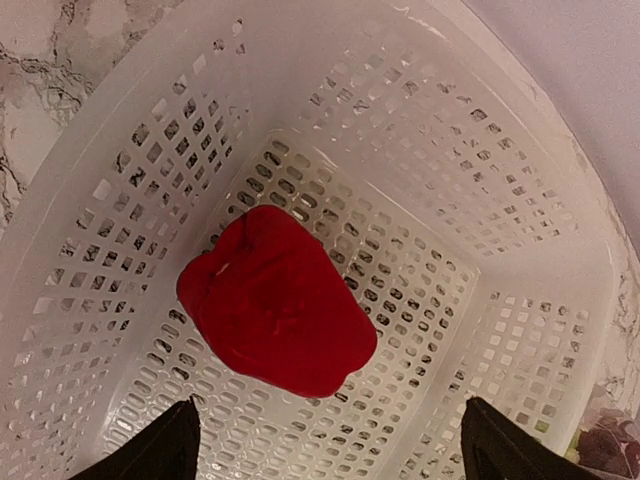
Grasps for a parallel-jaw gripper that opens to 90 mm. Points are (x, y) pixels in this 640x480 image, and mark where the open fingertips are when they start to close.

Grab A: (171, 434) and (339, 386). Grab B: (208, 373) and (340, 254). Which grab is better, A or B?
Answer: B

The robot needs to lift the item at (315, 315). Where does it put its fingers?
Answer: [[214, 373], [338, 254]]

